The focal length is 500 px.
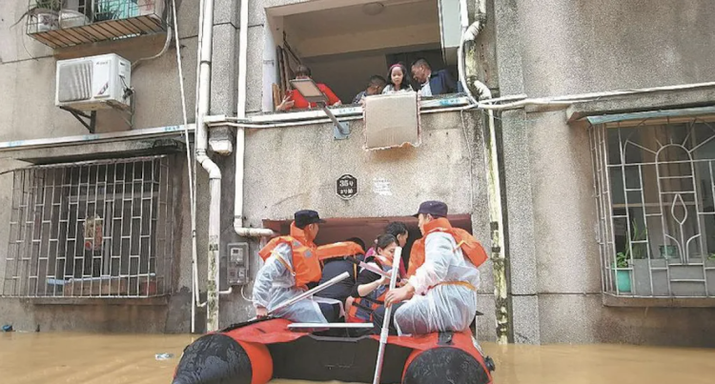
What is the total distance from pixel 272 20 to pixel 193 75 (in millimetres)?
1501

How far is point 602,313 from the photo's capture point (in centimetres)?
587

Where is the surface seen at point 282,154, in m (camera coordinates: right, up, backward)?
(-1.05, 0.52, -7.01)

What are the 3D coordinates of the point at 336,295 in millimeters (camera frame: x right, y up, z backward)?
(-244, -1180, -5664)

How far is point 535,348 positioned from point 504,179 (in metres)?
2.04

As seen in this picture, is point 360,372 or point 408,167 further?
point 408,167

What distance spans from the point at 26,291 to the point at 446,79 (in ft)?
23.7

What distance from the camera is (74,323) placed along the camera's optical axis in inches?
297

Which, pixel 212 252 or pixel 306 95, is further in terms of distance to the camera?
pixel 212 252

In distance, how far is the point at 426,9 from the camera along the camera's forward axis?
8633mm

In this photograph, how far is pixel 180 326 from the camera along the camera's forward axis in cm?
711

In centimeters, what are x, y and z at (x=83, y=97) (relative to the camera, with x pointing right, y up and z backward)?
(-407, 140, -740)

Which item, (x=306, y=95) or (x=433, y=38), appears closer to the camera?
(x=306, y=95)

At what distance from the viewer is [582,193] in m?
6.13

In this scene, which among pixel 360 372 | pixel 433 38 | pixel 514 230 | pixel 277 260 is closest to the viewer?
pixel 360 372

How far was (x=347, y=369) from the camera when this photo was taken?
4320 millimetres

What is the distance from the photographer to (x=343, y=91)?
1176 cm

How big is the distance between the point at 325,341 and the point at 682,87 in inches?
197

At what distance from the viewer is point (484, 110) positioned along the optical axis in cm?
640

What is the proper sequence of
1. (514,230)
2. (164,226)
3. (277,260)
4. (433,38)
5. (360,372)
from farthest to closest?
1. (433,38)
2. (164,226)
3. (514,230)
4. (277,260)
5. (360,372)

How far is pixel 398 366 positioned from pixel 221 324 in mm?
3537

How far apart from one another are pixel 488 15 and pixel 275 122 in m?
3.27

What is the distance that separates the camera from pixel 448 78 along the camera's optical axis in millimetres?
7176
